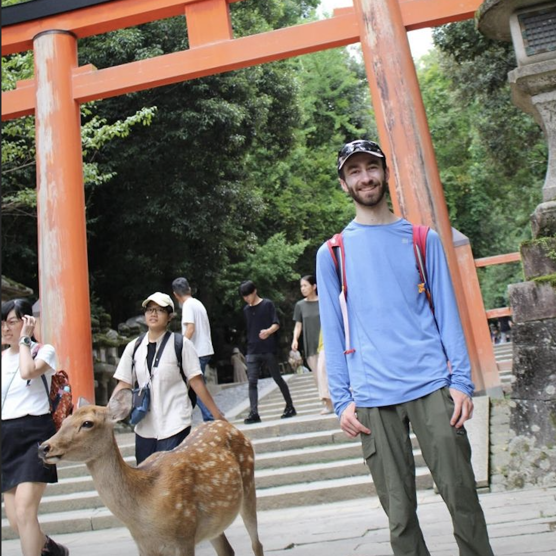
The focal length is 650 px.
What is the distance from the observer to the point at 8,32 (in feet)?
30.2

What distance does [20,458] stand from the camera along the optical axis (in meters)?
3.63

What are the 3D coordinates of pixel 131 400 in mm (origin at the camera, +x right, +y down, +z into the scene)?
(-724, 605, 3230)

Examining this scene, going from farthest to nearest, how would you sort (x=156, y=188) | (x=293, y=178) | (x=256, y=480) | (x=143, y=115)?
(x=293, y=178) > (x=156, y=188) > (x=143, y=115) > (x=256, y=480)

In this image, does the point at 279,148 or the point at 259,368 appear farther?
the point at 279,148

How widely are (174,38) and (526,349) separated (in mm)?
12771

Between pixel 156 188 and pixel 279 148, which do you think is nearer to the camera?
pixel 156 188

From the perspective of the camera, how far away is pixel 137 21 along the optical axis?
9234mm

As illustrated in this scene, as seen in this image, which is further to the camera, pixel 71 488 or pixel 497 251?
pixel 497 251

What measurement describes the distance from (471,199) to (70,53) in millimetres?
20753

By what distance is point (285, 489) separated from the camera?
5793 mm

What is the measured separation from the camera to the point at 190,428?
4.04 metres

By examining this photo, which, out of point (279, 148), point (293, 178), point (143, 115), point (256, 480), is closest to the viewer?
point (256, 480)

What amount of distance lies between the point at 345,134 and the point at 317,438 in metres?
22.3

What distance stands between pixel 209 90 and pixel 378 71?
829 centimetres

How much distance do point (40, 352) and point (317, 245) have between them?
20558 mm

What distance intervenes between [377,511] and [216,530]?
2033mm

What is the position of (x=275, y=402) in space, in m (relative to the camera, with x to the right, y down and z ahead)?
(-0.03, 2.08, 10.95)

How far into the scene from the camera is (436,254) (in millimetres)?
2471

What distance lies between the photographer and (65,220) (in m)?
8.41

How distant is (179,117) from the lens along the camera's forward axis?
1513cm

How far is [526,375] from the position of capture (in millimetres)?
5098

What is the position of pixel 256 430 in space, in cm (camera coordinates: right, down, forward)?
(-24, 169, 725)
